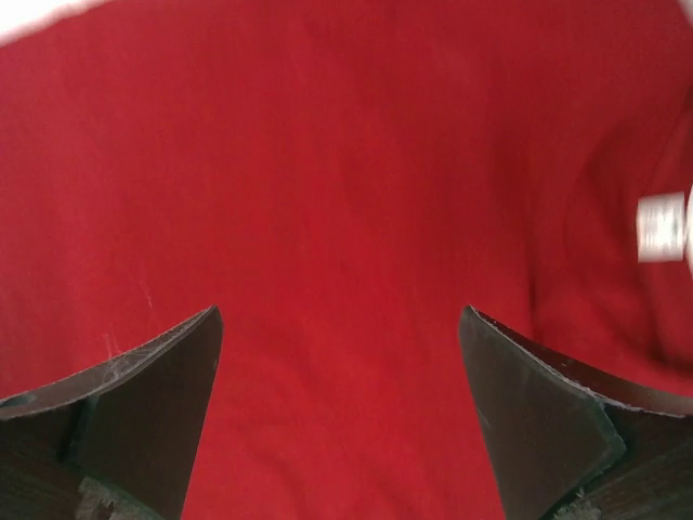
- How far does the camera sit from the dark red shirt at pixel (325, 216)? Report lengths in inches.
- About 11.7 inches
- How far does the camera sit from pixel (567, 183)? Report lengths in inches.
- About 9.8 inches
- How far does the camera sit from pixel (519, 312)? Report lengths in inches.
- About 10.4 inches
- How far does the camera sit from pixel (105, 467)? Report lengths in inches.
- About 3.1 inches
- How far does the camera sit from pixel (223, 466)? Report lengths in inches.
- About 13.3 inches
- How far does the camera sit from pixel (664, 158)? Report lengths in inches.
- About 9.2 inches
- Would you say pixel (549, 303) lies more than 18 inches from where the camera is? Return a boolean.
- False
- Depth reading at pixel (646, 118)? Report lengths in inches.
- About 9.2 inches
